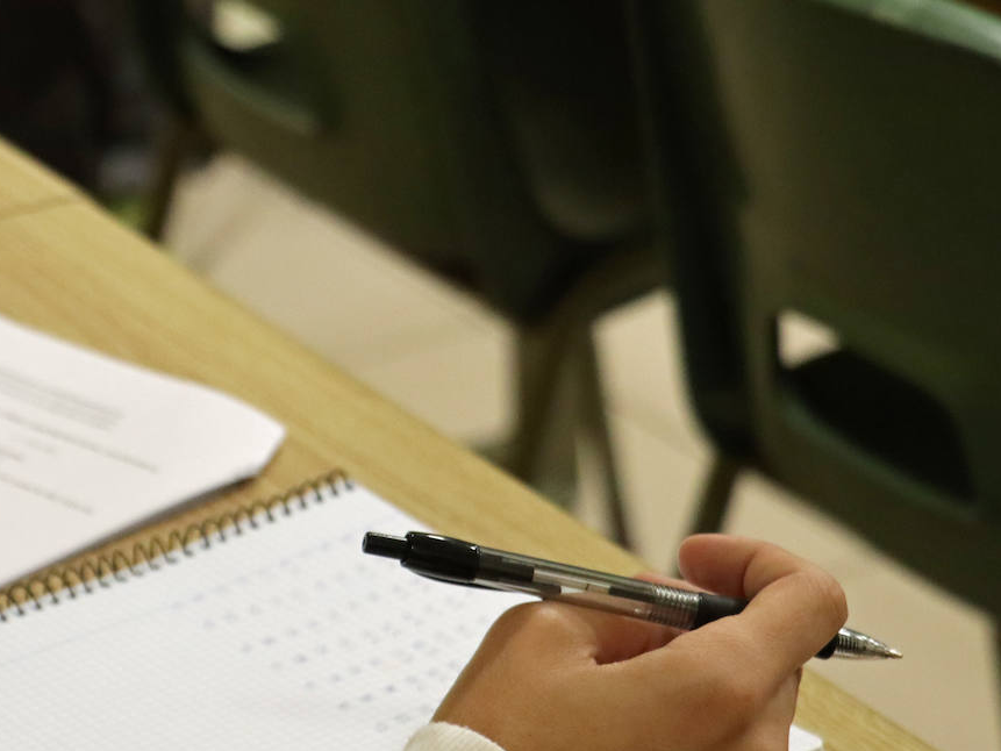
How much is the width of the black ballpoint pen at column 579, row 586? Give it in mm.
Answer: ~10 millimeters.
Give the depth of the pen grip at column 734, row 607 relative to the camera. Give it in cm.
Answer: ~67.8 centimeters.
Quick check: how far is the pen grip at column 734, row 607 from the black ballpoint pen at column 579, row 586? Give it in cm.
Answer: ~3.9 centimeters.
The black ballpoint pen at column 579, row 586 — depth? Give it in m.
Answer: ~0.682 meters.
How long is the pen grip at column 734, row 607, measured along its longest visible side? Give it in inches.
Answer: ~1.4 inches.
